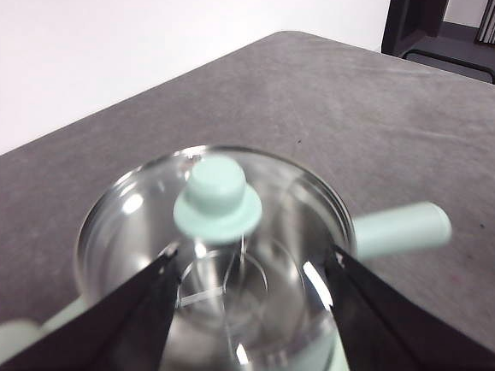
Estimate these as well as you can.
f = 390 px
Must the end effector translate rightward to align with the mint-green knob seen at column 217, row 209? Nope
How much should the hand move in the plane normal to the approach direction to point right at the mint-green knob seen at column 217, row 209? The gripper should go 19 mm left and 21 mm down.
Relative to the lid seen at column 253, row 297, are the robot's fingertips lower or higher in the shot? In the shot, the robot's fingertips appear higher than the lid seen at column 253, row 297.
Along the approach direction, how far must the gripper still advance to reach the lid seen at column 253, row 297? Around 103 mm to go.
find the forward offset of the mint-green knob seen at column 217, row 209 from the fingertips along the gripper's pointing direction Looks like 69 mm.
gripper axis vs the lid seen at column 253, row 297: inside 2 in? Nope
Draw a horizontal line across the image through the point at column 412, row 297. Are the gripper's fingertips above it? Yep.
